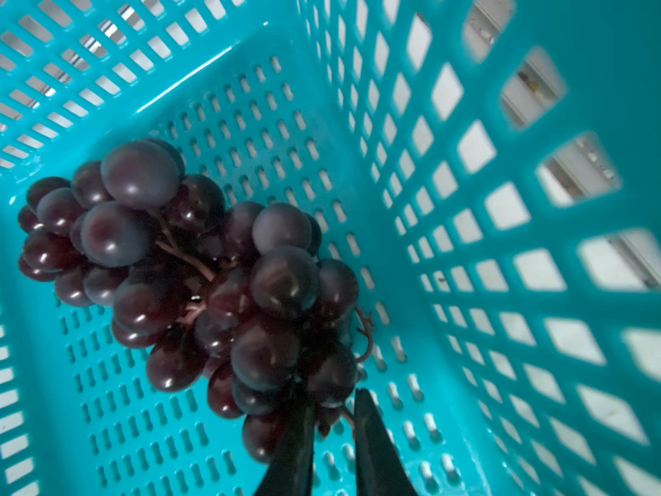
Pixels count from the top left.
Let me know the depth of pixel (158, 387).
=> about 96 millimeters
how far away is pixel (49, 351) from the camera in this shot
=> about 153 millimeters
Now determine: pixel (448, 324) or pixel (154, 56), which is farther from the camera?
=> pixel (154, 56)
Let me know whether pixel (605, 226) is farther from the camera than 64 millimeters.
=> nope
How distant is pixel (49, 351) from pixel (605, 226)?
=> about 227 millimeters
